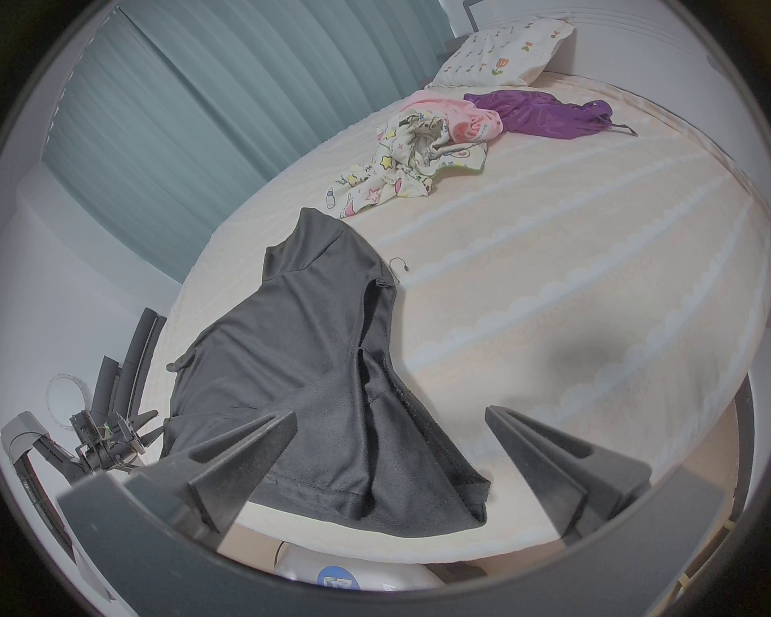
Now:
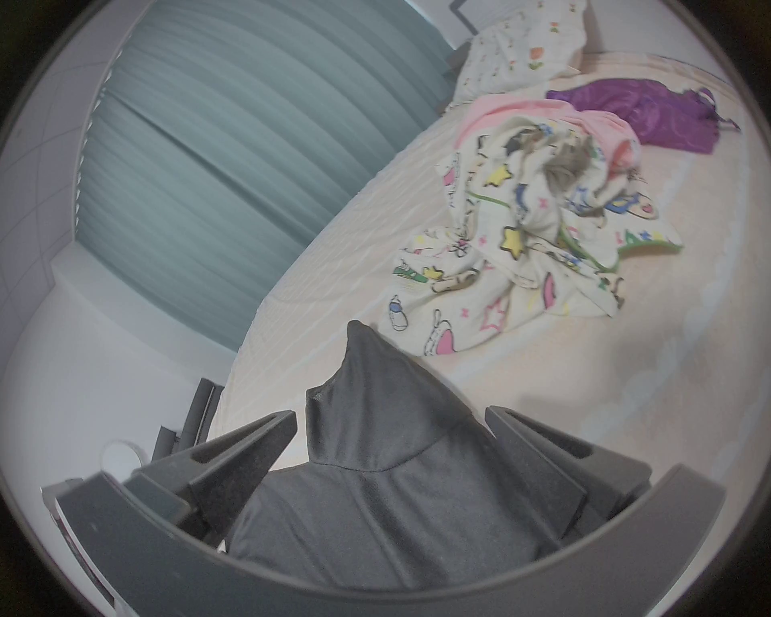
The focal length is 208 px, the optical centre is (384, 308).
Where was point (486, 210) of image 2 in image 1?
[380, 149]
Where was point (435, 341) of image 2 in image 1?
[346, 209]
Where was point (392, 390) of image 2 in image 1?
[319, 232]
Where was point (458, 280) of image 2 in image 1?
[361, 179]
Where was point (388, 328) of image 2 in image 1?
[324, 207]
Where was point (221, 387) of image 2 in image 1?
[164, 317]
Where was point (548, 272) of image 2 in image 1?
[400, 177]
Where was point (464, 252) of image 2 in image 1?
[369, 169]
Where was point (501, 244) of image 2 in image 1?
[380, 162]
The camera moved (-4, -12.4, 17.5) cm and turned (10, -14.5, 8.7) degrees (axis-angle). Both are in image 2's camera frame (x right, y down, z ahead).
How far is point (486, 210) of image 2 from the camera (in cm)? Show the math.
Same point in image 1: (380, 149)
Lens distortion: too large to triangulate
Depth by eye ≈ 13.1 cm
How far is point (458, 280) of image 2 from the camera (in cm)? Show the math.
Same point in image 1: (361, 179)
Lens distortion: too large to triangulate
Depth by eye ≈ 15.3 cm
